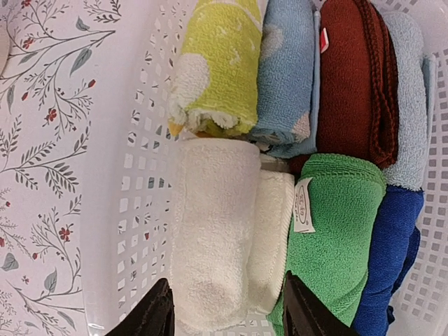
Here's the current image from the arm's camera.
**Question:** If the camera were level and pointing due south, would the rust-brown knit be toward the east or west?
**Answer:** west

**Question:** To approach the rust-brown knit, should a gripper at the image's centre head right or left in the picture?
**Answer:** right

